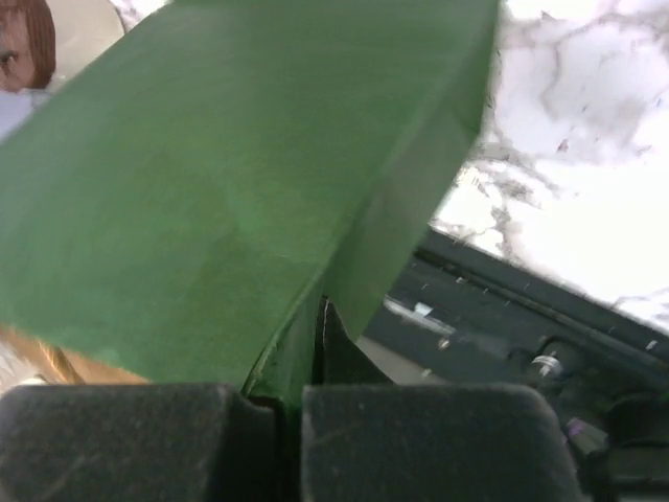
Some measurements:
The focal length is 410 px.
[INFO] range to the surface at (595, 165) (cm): 31.8
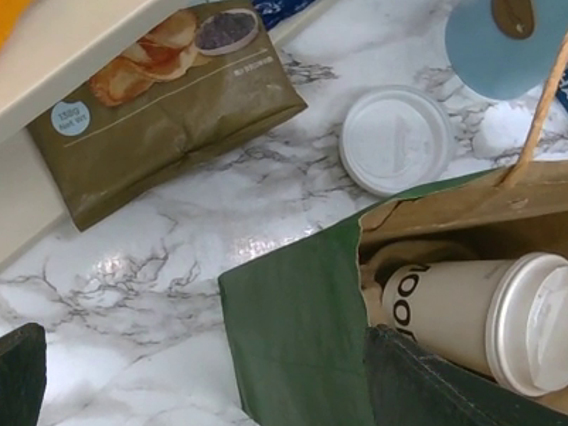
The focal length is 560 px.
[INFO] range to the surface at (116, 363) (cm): 40.8
